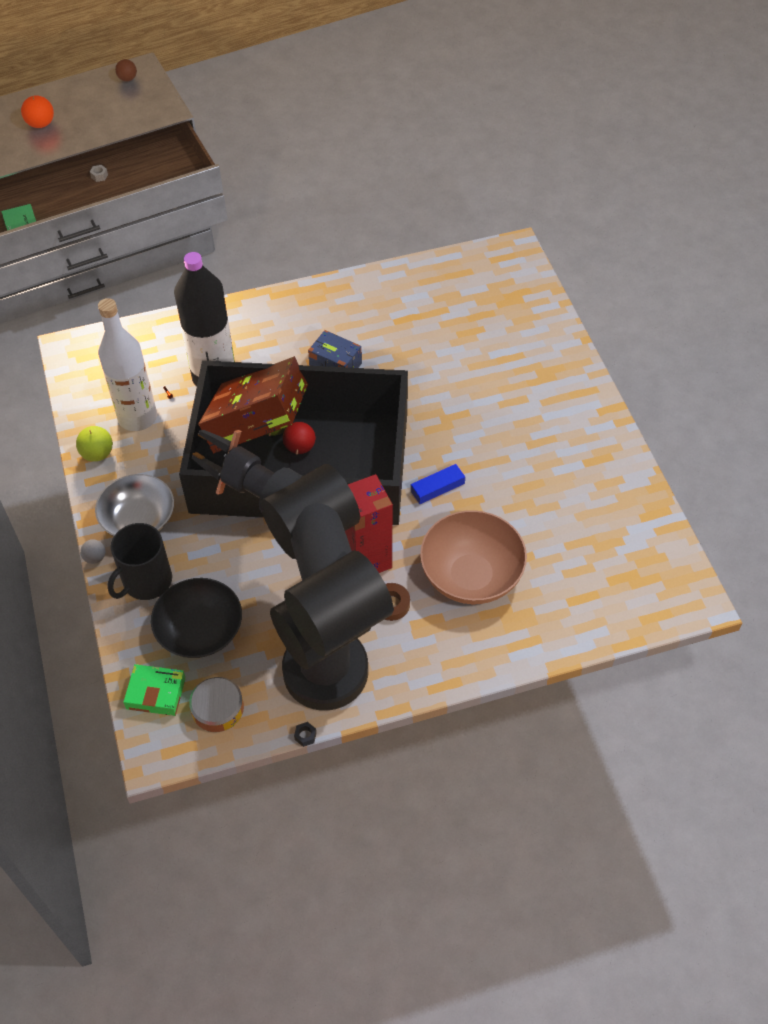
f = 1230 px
Query: From the camera's point of view, is the spot at [9, 418] more than 2 m away?
A) Yes
B) No
Result: A)
Query: what's the real distance the bottle at [202, 315] to the spot at [109, 375]
A) 0.20 m
B) 0.09 m
Result: A)
Query: I'm wondering how far the mug at [135, 551] is from the bowl at [134, 503].
A) 0.04 m
B) 0.09 m
C) 0.13 m
D) 0.06 m
Result: C)
